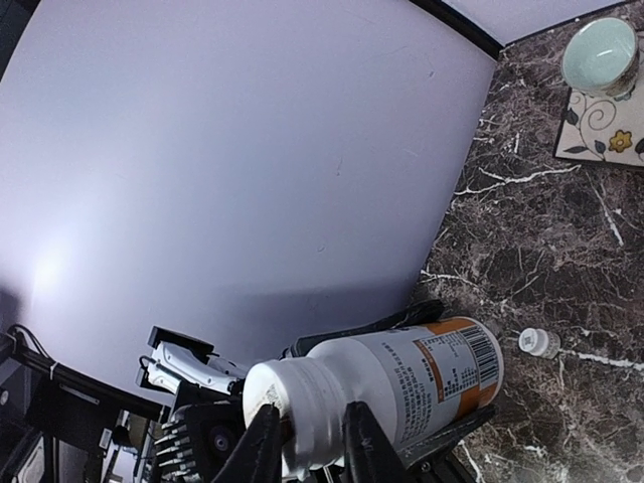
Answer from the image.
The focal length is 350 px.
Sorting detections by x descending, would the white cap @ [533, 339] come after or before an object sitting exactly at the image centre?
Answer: before
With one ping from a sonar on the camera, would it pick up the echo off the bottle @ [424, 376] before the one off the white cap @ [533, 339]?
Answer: yes
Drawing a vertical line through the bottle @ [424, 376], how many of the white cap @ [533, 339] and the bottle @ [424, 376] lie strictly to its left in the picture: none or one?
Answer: none
